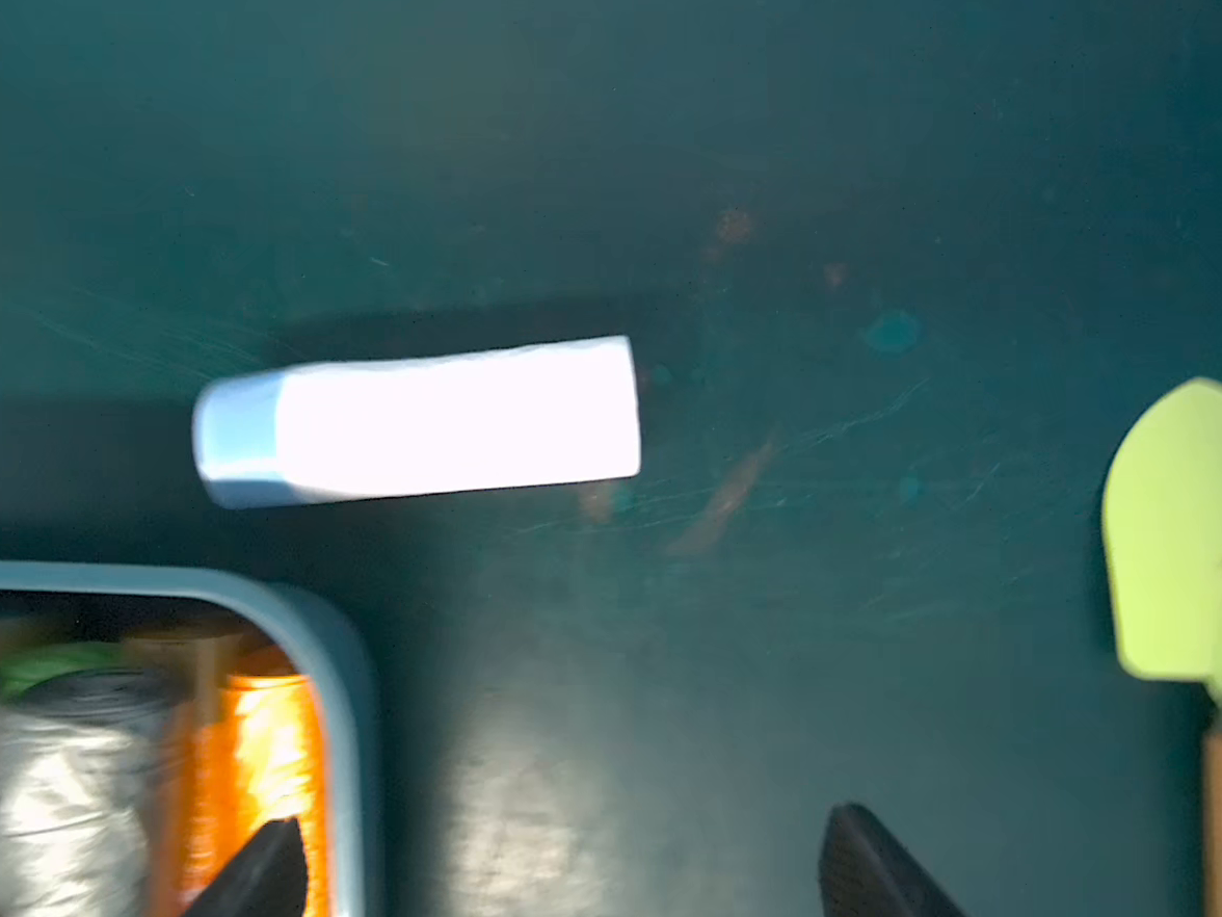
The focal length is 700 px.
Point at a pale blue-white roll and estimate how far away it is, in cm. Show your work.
Location: (530, 413)
Endpoints: (193, 446), (636, 406)
Size in the image = √((636 - 193)² + (446 - 406)²) = 445 px
Physical size ≈ 14.9 cm
Depth = focal length · physical size / size in the image = 700 · 14.9 / 445 = 23.4 cm
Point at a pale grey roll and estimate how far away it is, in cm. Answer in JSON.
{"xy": [73, 747], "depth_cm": 19.3}
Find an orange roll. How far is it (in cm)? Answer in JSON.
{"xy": [267, 699], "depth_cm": 22.3}
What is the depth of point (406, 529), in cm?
27.0
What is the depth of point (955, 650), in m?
0.259
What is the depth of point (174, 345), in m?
0.277
